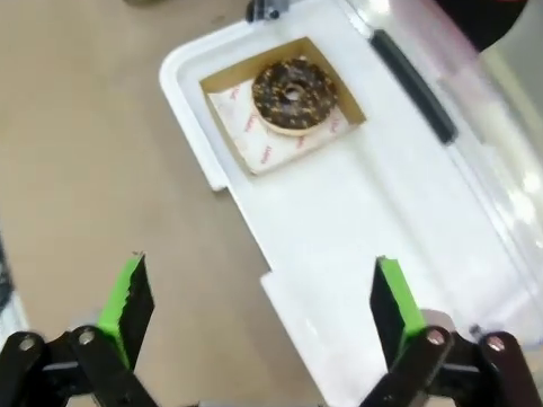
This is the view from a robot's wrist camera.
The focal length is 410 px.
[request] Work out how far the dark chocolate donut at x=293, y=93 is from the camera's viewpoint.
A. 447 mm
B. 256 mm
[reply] A. 447 mm
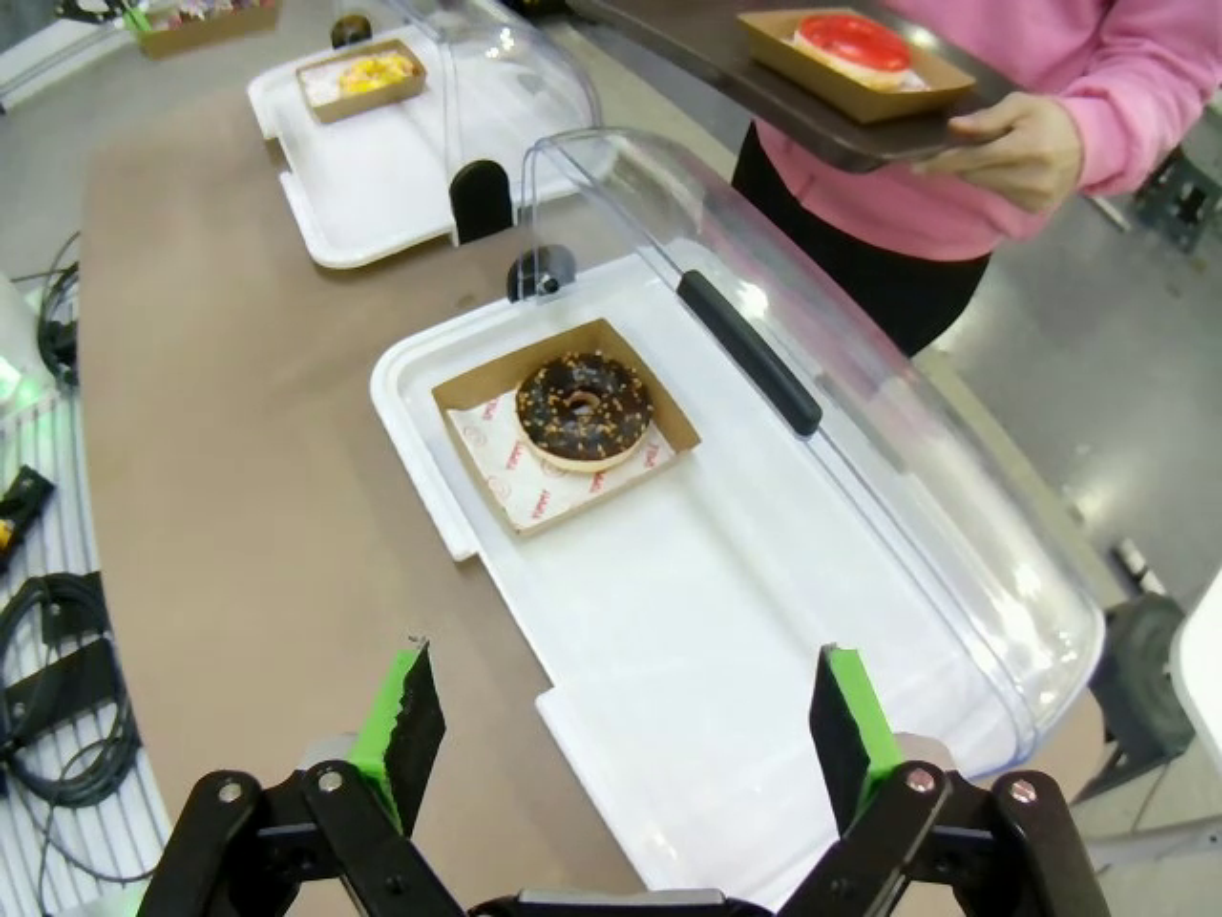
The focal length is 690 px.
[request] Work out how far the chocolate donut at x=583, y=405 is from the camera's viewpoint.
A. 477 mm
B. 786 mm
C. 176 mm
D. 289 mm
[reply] A. 477 mm
